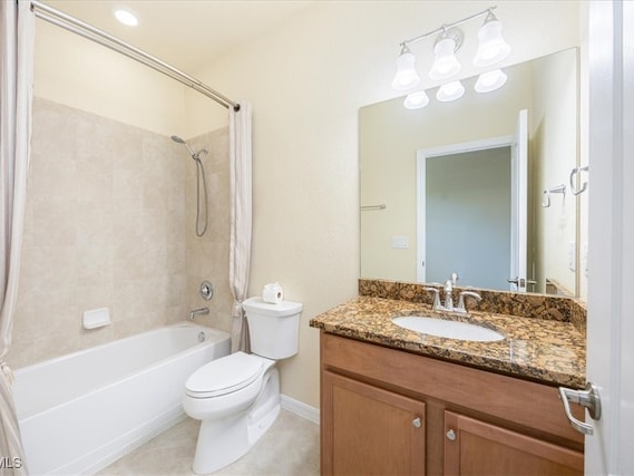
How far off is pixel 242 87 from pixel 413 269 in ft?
5.95

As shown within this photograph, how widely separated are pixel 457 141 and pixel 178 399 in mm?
2286

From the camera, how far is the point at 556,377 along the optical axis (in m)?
0.78

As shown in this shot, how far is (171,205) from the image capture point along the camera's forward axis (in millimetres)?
2406

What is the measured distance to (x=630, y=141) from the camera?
0.40 m

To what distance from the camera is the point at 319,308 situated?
1806 mm

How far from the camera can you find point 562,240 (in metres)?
1.25

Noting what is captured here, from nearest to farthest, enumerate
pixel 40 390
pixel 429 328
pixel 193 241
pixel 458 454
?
pixel 458 454 → pixel 429 328 → pixel 40 390 → pixel 193 241

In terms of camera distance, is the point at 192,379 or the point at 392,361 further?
the point at 192,379

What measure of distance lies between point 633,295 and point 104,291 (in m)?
2.56

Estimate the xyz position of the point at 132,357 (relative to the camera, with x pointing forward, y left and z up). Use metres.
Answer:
(2.08, 1.44, -0.93)

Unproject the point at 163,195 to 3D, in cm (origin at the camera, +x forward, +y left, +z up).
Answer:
(235, 135, 37)

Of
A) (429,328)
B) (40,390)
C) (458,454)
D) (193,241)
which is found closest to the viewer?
(458,454)

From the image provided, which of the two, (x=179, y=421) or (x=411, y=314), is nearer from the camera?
(x=411, y=314)

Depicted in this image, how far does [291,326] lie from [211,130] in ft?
5.70

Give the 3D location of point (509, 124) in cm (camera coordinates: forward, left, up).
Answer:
(135, -89, 52)

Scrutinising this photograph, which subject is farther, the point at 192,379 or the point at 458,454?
the point at 192,379

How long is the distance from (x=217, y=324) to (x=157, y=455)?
94cm

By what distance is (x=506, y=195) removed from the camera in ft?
4.52

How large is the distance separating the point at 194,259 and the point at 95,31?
5.57 feet

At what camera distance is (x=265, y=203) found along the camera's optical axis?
2.02m

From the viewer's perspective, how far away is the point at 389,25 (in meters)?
1.55

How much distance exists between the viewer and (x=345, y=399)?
1.15 meters
